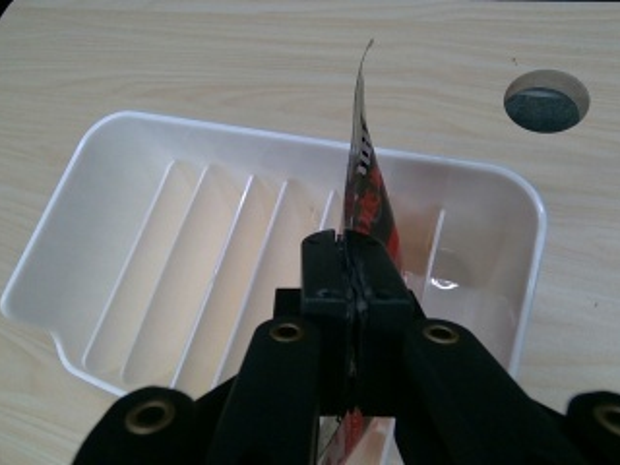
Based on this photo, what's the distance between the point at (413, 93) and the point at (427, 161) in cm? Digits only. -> 14.1
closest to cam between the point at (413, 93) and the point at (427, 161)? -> point at (427, 161)
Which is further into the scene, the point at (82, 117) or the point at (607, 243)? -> point at (82, 117)
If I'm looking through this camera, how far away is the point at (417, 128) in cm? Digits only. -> 29.2
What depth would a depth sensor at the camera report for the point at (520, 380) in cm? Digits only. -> 22.5
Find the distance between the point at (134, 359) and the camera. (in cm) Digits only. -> 21.3
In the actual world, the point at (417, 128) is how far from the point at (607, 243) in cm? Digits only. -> 13.1
